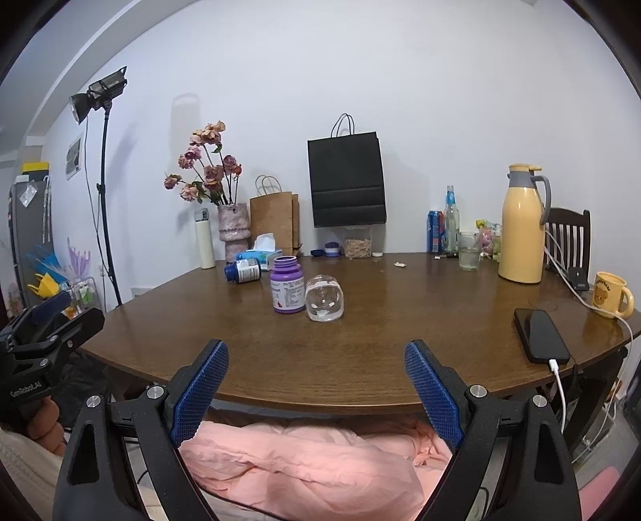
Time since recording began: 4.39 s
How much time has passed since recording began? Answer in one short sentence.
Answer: 4.39 s have passed since recording began.
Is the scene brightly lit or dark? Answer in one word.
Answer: Bright
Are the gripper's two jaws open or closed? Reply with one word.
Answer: Open
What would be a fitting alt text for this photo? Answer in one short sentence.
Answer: A gripper with blue pads faces a brown wooden table holding bottles, a vase of flowers and paper bags.
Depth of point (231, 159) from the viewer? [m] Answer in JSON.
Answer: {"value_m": 0.782}
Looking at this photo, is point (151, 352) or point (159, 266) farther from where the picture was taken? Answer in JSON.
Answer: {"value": "point (159, 266)"}
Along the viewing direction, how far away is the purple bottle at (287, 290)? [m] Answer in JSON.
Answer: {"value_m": 0.440}
